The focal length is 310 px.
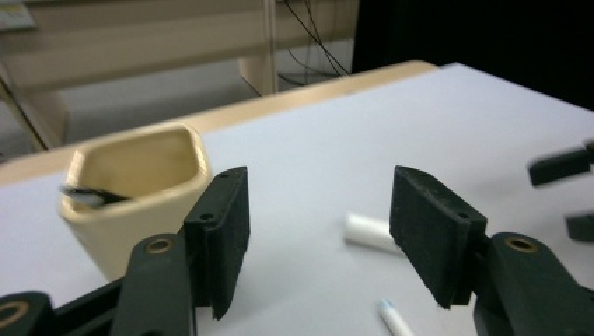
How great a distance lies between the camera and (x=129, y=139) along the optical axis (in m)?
0.224

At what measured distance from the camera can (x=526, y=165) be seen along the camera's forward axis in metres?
0.369

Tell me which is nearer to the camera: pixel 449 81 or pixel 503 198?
pixel 503 198

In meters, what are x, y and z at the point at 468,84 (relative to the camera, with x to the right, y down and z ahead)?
(0.318, -0.155, 0.559)

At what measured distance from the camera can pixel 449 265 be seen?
74mm

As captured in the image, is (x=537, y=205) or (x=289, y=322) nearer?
(x=289, y=322)

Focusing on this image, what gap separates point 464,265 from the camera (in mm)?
72

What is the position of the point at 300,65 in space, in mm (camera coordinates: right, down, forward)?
(27, -726, 2136)

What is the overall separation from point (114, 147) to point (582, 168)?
0.363 meters

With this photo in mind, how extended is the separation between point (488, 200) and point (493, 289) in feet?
1.002

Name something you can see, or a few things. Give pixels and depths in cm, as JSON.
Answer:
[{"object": "cup", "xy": [139, 227], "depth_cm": 17.1}]

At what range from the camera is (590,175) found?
1.160 ft

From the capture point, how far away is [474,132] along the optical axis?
1.415ft

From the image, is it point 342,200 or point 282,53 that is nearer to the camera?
point 342,200

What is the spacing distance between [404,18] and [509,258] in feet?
4.912

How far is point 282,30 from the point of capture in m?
1.669

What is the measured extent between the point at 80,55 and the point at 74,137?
0.559 meters

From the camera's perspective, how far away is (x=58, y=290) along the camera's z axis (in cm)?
24.5
